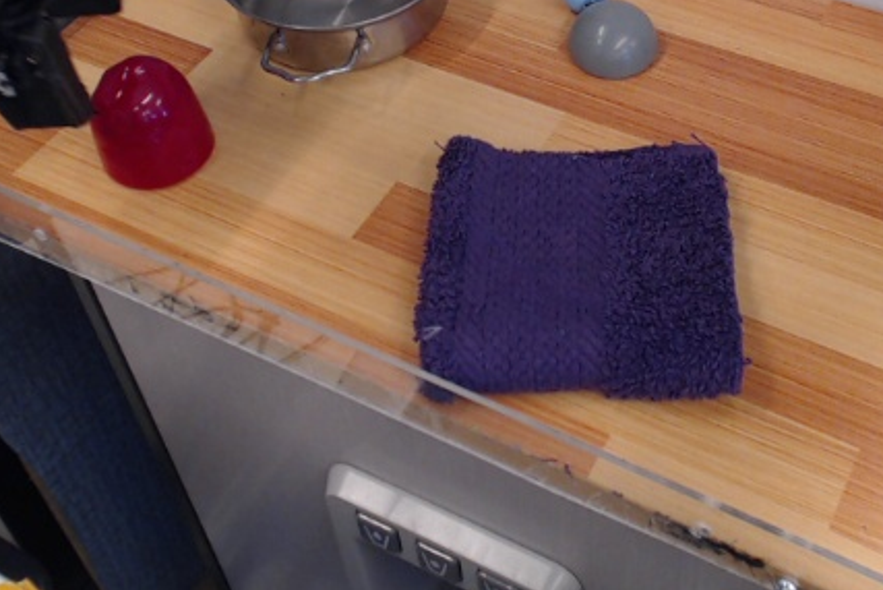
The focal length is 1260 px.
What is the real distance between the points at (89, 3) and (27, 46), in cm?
8.1
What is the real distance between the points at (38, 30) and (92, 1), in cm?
7.7
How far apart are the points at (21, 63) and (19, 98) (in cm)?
2.9
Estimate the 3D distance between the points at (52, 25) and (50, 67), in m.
0.013
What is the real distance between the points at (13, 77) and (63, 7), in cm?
8.4
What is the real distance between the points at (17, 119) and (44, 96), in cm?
1.4
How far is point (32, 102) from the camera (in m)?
0.418
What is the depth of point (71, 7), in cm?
46.4
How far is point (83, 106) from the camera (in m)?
0.422
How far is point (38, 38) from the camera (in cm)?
38.6
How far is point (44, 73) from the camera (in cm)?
39.5
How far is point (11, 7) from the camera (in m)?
0.399
